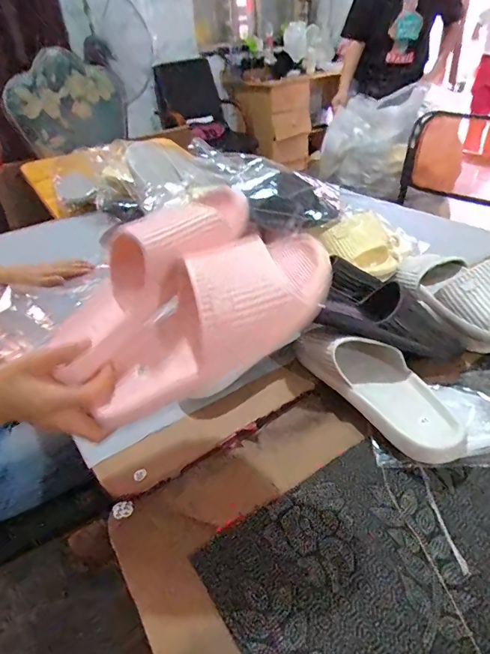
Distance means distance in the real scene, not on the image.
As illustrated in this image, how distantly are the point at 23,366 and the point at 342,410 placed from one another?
14.86 inches

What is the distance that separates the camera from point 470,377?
0.57m

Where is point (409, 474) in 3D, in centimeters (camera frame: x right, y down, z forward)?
(18.5, 16.6, 47.3)

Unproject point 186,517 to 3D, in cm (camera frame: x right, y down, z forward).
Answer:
(-6.5, 21.4, 47.0)

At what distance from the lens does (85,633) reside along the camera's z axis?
883 millimetres

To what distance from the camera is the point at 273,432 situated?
0.54 meters

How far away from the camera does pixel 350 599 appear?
0.38 m

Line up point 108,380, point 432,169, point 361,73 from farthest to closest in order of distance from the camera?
1. point 361,73
2. point 432,169
3. point 108,380

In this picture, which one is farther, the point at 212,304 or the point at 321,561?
the point at 321,561

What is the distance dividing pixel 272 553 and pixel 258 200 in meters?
0.62

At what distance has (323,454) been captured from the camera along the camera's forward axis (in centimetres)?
51.0

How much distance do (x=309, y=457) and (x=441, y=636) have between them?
0.21m

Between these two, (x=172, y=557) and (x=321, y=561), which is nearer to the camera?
(x=321, y=561)

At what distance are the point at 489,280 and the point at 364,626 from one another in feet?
1.60

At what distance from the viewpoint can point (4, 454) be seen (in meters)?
0.71

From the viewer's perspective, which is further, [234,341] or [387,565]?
[387,565]

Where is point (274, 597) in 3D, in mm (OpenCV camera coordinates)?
(27, 247, 383)

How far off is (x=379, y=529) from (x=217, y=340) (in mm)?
263

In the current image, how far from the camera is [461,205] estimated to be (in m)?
1.88

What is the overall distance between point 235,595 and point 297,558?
0.07m

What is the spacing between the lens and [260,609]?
0.38 metres

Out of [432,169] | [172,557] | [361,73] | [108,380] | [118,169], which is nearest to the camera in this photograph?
[108,380]

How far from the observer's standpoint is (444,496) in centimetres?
44.9
